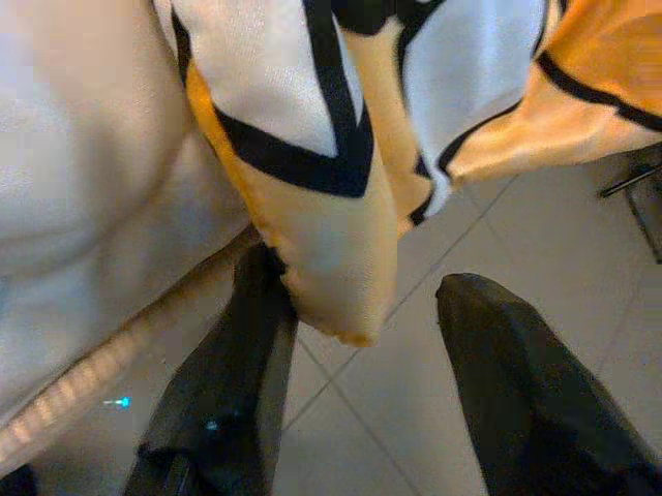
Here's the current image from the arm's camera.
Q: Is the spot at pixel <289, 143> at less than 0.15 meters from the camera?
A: Yes
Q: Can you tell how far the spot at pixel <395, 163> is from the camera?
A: 0.104 meters
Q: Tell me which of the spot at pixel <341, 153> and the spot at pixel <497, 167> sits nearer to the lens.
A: The spot at pixel <341, 153>
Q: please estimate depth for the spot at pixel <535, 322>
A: 0.073 meters
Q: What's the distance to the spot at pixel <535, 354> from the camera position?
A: 0.067 meters
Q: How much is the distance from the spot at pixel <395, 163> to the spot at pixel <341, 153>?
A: 0.043 meters
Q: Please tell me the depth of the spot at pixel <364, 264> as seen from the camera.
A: 0.079 meters
